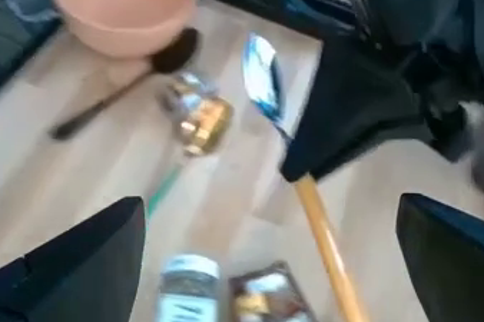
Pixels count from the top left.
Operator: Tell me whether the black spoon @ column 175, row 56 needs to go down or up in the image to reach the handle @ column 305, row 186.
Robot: Down
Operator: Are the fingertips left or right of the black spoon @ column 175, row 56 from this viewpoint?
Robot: Right
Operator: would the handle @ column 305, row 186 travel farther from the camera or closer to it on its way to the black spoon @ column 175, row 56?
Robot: Farther
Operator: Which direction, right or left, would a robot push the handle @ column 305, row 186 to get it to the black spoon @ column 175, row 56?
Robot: Left
